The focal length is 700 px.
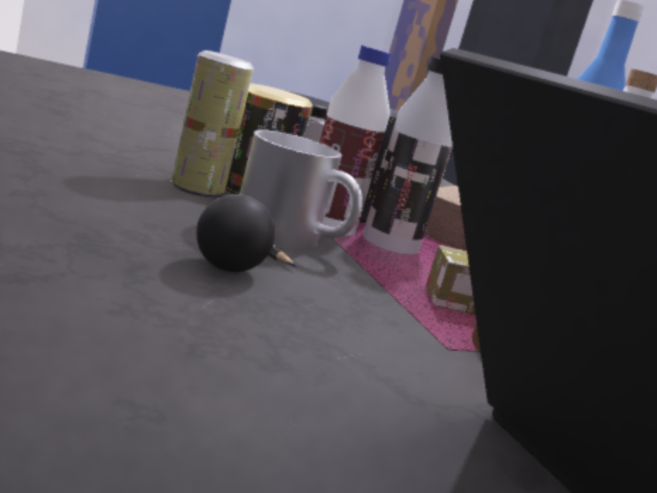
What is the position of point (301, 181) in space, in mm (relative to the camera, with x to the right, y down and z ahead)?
(-23, -55, 586)

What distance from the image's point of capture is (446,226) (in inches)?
30.02

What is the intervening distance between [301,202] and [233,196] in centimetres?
9.9

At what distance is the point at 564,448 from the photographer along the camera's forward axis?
0.345 metres

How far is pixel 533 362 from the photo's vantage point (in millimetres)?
340

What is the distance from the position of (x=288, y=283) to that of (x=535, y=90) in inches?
11.97

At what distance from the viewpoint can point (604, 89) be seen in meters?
0.230

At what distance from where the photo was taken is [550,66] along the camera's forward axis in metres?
2.484

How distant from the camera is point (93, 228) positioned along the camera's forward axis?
531mm

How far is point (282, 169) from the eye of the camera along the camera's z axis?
58.2 centimetres

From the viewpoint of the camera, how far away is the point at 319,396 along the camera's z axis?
382mm

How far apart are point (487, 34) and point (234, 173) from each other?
4.863ft

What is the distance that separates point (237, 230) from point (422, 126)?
0.239 metres

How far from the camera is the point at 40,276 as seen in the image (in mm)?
433

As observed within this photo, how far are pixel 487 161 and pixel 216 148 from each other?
1.345ft

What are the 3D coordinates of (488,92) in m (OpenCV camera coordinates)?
(0.066, -0.064, 0.285)

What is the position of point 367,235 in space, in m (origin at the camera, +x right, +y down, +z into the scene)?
(0.038, -0.011, 0.694)

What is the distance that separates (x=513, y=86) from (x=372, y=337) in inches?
9.63
